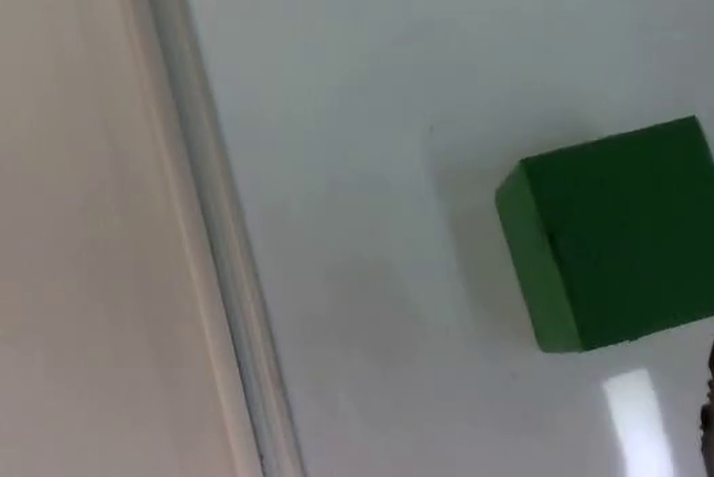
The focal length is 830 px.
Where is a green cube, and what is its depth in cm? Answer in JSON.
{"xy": [627, 230], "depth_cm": 21.0}
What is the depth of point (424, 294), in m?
0.250
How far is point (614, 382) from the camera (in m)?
0.249
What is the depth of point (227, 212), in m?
0.250
